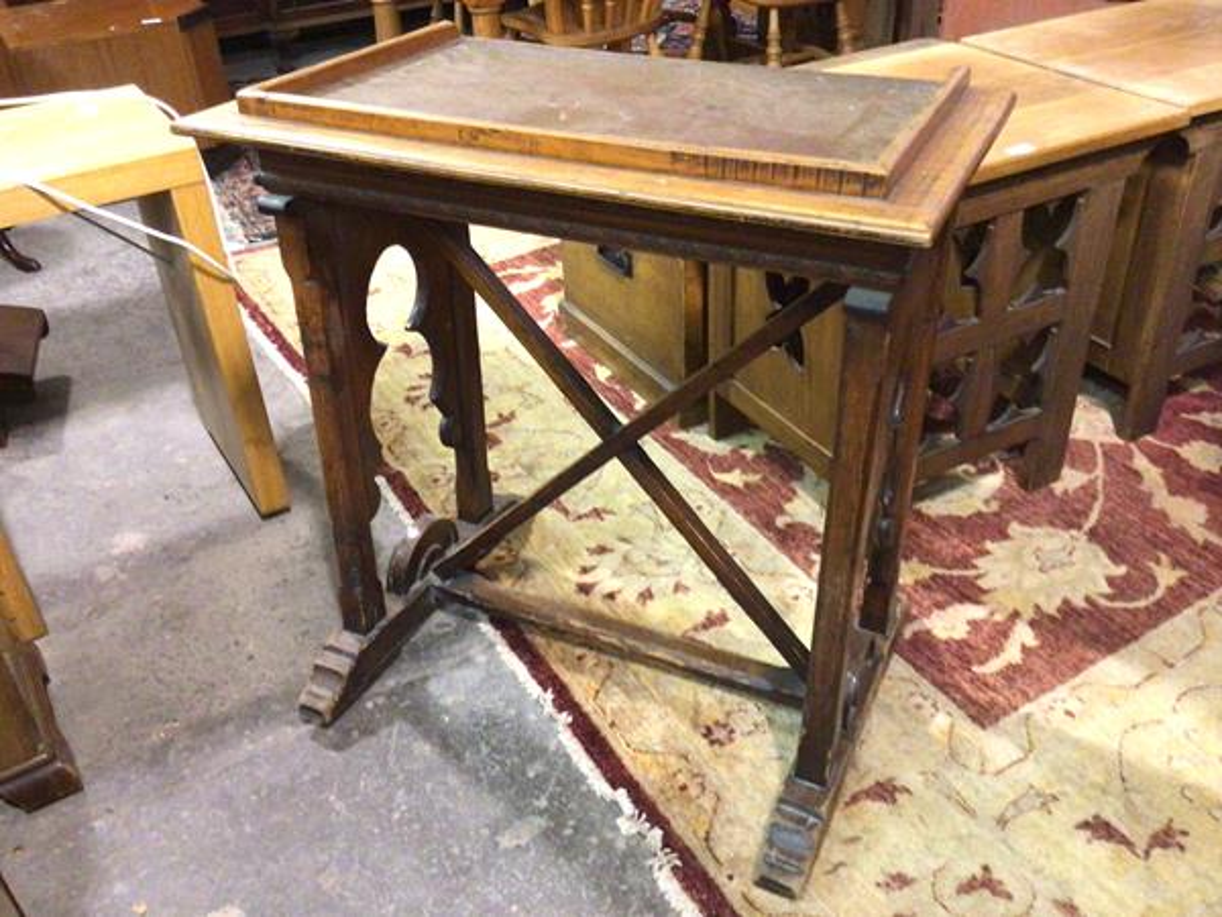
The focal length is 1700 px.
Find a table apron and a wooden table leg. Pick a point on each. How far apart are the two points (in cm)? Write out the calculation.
Table apron: pixel (589, 219), depth: about 169.7 cm
Wooden table leg: pixel (854, 557), depth: about 175.9 cm
Offset in the image plane: about 43.7 cm
Depth offset = 175.9 - 169.7 = 6.2 cm
Distance = sqrt(offset in the image plane^2 + depth offset^2) = sqrt(43.7^2 + 6.2^2) = 44.1 cm
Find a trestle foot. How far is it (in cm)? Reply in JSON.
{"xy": [361, 659], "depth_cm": 217.0}
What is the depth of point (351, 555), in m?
2.122
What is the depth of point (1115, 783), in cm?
202.7
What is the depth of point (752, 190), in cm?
157.9
